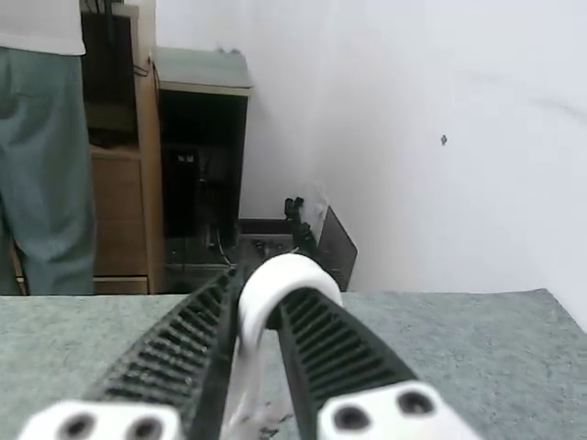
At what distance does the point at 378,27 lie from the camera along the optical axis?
1109mm

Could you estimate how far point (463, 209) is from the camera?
0.77 m

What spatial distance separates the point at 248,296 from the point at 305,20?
1.48m

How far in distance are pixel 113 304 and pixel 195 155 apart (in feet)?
3.47

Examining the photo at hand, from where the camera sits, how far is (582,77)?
0.53 metres

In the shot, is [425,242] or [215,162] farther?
[215,162]

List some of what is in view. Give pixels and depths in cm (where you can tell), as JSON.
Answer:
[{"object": "white wall", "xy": [440, 138], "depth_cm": 83.6}, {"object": "white pull cord", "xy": [285, 271]}, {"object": "dark cabinet", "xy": [198, 175], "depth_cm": 147.2}]

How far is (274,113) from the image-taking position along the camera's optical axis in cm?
157.3

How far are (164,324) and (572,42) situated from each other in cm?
65.7

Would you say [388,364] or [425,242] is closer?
[388,364]

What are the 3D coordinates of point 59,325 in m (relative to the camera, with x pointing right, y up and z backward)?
(-0.215, -0.103, -0.392)

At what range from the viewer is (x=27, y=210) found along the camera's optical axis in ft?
2.57

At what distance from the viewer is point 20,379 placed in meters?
0.34

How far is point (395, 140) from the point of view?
1.02 metres

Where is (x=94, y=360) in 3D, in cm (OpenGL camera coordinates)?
(-16.9, -12.6, -36.4)

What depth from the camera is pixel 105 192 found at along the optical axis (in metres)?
1.07

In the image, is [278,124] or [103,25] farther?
[278,124]

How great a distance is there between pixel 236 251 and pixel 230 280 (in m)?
1.51
